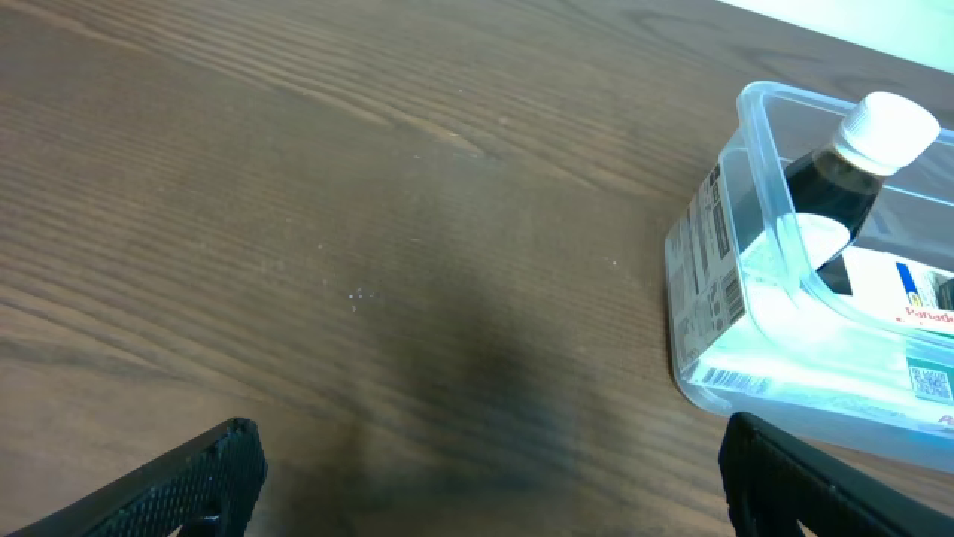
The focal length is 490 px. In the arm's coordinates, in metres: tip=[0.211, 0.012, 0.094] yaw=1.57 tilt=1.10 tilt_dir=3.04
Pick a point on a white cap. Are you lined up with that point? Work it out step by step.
White cap: pixel (889, 129)
Where the gripper would land if lowered vertically: (419, 527)
Error right in the image ≈ 0.163 m
Error up in the image ≈ 0.129 m
Image right, in the arm's axes = (cos(yaw), sin(yaw)) = (cos(1.57), sin(1.57)) = (0.001, 1.000)
Image up, in the arm's axes = (-sin(yaw), cos(yaw)) = (-1.000, 0.001)
Move = error right × image right + error up × image up = 0.163 × (0.001, 1.000) + 0.129 × (-1.000, 0.001) = (-0.129, 0.163) m
New position = tip + move = (0.211, 0.012) + (-0.129, 0.163) = (0.082, 0.175) m
Length of the move = √((-0.129)² + 0.163²) = 0.208 m
Lined up (within 0.02 m)? 0.208 ≥ 0.02, so no
